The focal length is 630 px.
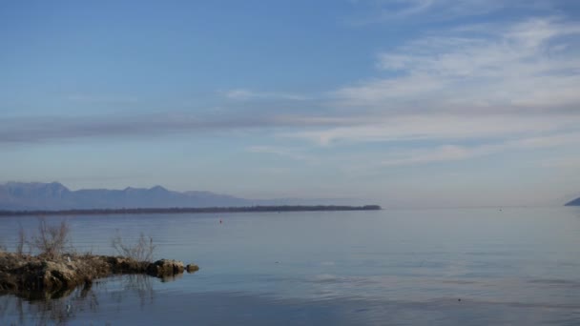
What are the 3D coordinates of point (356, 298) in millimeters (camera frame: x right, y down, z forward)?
(2504, 5134, 23828)

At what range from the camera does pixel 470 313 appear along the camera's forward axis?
2088 centimetres

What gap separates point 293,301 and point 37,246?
15540 millimetres

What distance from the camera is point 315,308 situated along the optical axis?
22109 mm

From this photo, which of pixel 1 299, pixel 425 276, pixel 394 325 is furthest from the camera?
pixel 425 276

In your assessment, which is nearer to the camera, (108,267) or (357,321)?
(357,321)

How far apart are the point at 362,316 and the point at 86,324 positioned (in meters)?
8.73

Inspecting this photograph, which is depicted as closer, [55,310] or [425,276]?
[55,310]

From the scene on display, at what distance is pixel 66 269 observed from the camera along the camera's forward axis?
93.2ft

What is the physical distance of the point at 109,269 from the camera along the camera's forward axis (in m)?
33.1

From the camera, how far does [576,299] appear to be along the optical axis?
22.9 meters

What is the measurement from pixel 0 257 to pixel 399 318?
19.2m

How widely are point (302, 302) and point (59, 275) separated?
456 inches

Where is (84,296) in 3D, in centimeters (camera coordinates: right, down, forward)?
(-821, 535, 2520)

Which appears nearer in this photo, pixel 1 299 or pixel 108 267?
pixel 1 299

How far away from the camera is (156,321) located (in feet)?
66.4

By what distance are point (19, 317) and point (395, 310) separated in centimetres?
1250

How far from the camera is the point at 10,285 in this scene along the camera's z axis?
2716 cm

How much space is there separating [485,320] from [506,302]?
3.52 m

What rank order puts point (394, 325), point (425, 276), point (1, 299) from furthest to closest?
1. point (425, 276)
2. point (1, 299)
3. point (394, 325)

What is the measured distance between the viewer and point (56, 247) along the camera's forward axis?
3219 cm

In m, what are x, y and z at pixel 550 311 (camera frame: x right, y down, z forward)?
(8.68, 4.94, 21.00)

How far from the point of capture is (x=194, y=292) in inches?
1030
